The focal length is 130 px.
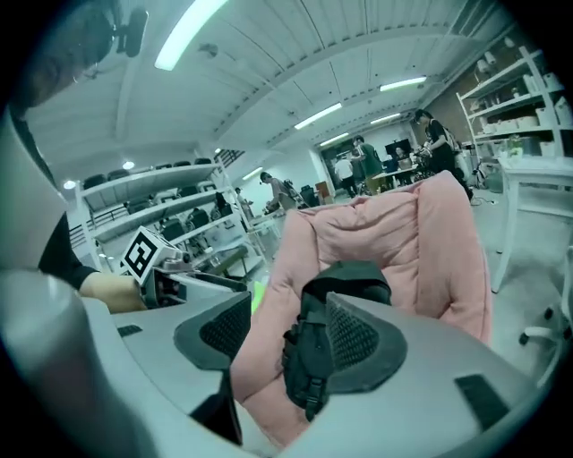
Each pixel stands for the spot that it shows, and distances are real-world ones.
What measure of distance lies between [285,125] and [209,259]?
398.8 cm

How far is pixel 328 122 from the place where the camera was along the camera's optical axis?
3868mm

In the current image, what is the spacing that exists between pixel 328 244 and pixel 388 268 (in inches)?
8.74

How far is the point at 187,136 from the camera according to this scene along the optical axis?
2.007m

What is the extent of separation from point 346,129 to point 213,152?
4.776 metres

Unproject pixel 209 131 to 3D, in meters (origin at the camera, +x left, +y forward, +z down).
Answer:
(1.692, 2.366, -2.114)

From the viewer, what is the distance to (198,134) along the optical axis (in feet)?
7.142

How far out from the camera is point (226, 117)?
2183mm

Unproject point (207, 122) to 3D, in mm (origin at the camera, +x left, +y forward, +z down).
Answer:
(1577, 2038, -2100)

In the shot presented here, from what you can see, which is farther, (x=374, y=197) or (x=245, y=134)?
(x=245, y=134)

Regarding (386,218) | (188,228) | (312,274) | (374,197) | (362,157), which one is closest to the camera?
(386,218)

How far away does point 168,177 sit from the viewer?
1.501 meters

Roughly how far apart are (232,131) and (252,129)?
0.546m

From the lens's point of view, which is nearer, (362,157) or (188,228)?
(188,228)

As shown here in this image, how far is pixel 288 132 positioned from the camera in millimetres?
3638

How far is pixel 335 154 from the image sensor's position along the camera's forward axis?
5.005m

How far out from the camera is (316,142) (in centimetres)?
481.8
